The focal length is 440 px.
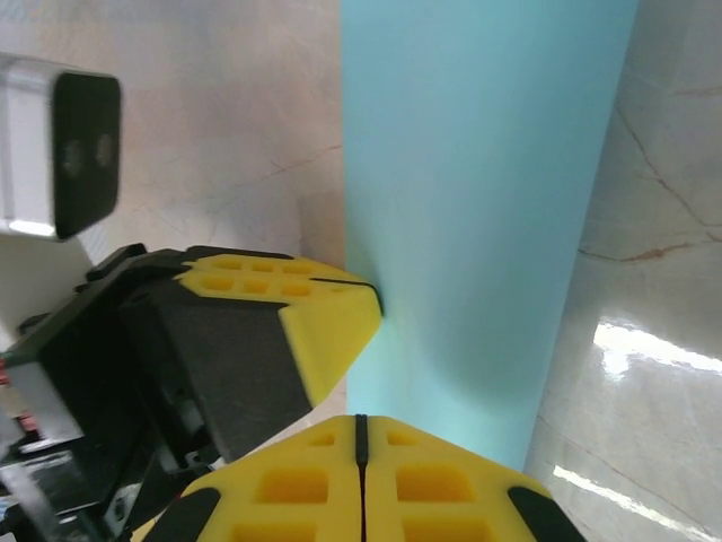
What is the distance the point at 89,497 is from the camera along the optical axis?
11.0 centimetres

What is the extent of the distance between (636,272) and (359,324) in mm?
80

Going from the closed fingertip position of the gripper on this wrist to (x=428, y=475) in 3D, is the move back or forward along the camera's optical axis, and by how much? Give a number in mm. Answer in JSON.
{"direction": "back", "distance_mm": 24}

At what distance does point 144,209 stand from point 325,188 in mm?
191

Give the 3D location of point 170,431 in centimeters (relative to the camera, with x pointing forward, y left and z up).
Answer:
(14.2, 6.0, -5.1)

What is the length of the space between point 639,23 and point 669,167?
0.088 feet

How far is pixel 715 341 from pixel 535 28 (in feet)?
0.242

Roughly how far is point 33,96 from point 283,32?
0.077m

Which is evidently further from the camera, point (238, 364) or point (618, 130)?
point (238, 364)

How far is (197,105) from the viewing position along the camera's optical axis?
201mm

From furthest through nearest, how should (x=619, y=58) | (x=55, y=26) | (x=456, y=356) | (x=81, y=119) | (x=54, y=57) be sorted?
(x=54, y=57)
(x=55, y=26)
(x=456, y=356)
(x=81, y=119)
(x=619, y=58)

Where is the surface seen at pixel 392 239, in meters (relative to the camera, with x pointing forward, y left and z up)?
(0.143, -0.012, 0.011)

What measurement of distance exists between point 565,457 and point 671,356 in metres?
0.046

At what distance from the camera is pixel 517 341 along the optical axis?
0.401ft

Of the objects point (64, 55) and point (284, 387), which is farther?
point (64, 55)

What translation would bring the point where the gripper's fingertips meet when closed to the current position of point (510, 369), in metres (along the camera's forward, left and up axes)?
(0.034, -0.043, 0.007)

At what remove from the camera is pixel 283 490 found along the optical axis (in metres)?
0.070

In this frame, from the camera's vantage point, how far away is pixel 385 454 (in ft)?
0.235

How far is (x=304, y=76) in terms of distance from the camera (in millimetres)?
146

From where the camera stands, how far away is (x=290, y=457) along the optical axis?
7.1 cm

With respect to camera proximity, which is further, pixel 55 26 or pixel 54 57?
pixel 54 57

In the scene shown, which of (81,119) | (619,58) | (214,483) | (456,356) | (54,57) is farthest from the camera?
(54,57)

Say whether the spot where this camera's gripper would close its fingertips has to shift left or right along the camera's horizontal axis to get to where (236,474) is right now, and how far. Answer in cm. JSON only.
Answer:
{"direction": "left", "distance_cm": 1.9}

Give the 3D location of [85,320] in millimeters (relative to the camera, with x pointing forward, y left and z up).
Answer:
(117, 72, -13)

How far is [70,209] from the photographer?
0.119 m

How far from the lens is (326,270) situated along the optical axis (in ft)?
0.520

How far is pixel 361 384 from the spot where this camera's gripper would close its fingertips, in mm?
91
